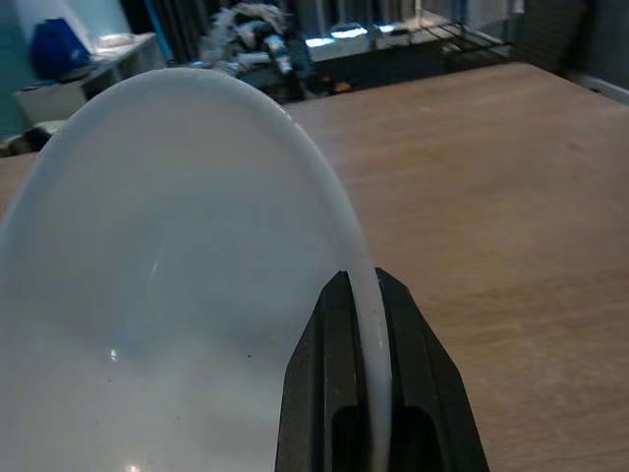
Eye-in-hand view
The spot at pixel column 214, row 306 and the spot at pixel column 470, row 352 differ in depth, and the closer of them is the spot at pixel column 214, row 306.
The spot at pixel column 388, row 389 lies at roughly 0.069 m from the camera.
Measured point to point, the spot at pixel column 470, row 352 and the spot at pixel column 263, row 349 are 0.120 m apart.
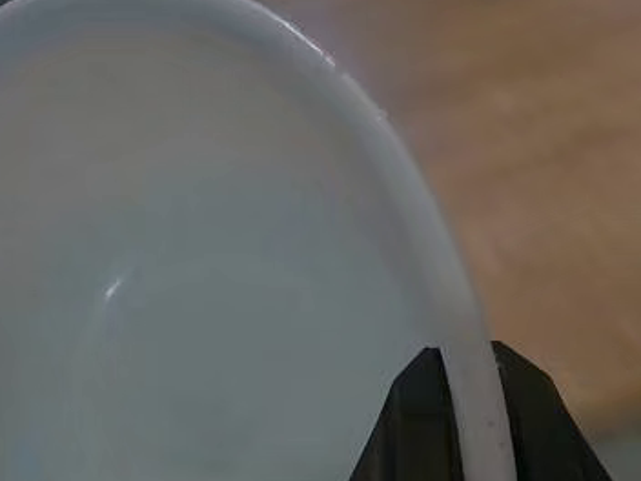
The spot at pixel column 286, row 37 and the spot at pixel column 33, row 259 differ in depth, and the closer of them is the spot at pixel column 286, row 37.
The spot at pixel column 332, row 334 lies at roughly 0.118 m from the camera.
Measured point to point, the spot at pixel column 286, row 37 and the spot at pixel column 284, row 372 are 0.058 m apart.
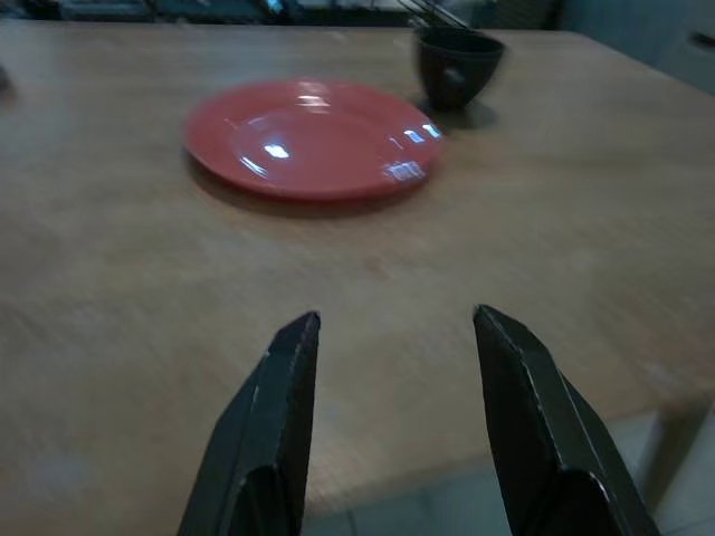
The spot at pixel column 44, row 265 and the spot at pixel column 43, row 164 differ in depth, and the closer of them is the spot at pixel column 44, row 265.
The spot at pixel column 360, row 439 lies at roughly 0.192 m from the camera.
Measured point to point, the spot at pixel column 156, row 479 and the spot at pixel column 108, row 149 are 0.295 m apart.
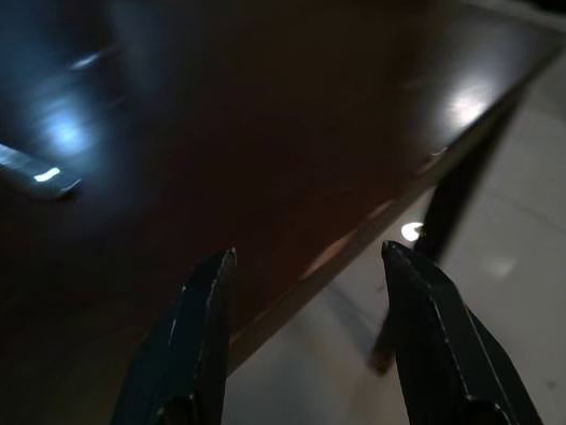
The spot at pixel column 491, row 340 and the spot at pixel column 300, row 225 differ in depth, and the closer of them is the spot at pixel column 491, row 340.
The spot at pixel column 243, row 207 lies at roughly 0.239 m from the camera.
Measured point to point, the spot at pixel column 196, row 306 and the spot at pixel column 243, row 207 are 0.156 m apart.
